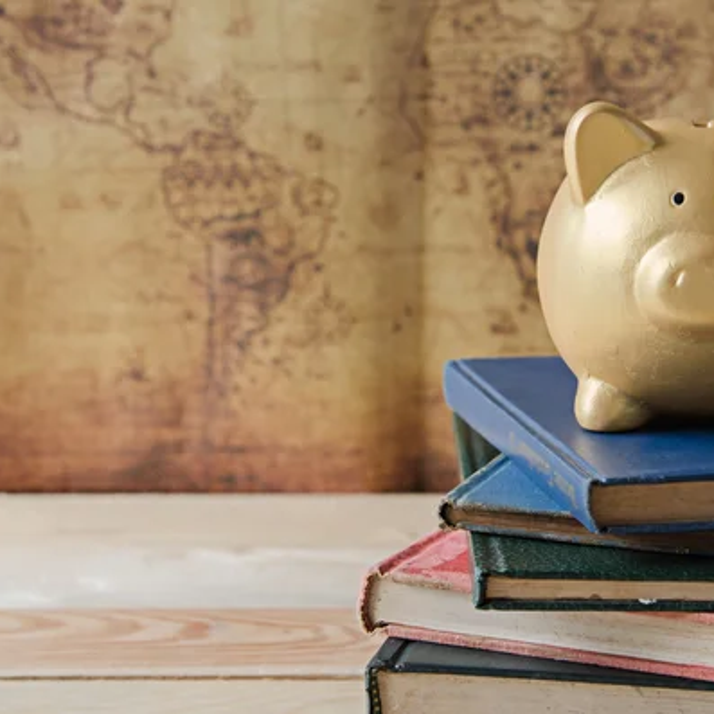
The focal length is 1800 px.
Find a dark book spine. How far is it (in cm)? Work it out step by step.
Position in the image: (518, 443)
Edges: (445, 373), (599, 529)
Size in pixels = sqrt((599 - 445)^2 + (529 - 373)^2) = 219 px
Physical size ≈ 8.5 cm
Distance from the camera = focal length * physical size / size in pixels = 1800 * 8.5 / 219 = 69.9 cm
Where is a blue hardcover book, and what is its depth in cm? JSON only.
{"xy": [551, 520], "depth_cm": 63.7}
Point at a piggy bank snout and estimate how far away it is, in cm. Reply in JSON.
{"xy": [698, 286], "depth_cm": 63.2}
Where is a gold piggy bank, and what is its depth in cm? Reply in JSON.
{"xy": [696, 265], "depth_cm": 63.3}
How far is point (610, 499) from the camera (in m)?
0.606
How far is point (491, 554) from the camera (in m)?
0.629
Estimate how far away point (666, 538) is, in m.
0.630
